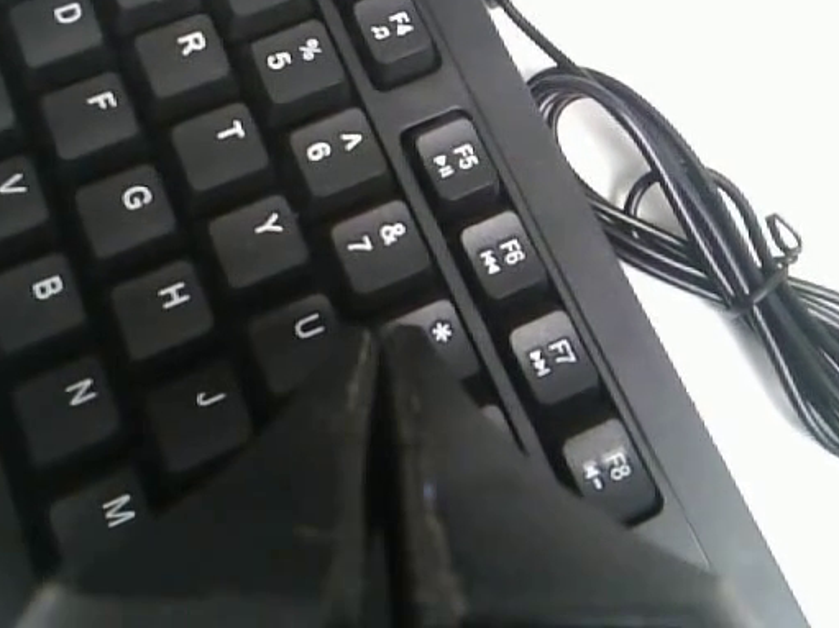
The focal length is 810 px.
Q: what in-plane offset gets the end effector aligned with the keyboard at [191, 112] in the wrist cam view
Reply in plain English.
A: I'd say 3.4 cm to the left and 3.8 cm up.
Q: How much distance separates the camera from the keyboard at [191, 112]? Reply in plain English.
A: 14.6 cm or so.
